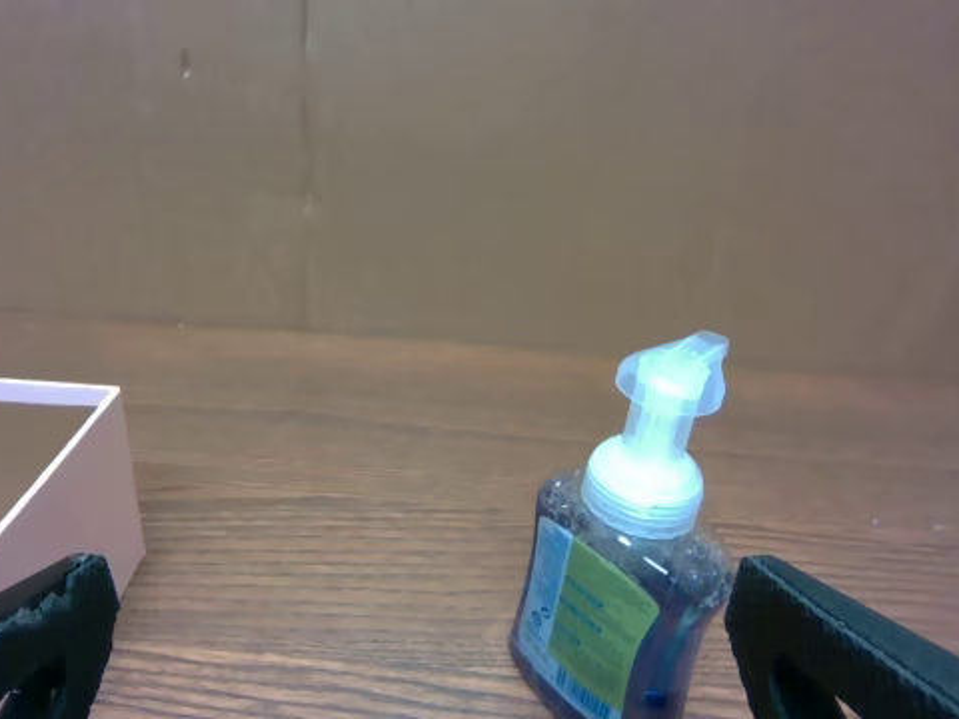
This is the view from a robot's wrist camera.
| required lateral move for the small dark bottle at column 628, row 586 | right |
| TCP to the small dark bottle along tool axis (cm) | 10.6 |
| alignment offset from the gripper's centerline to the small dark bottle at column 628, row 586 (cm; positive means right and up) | 7.7, -10.1 |
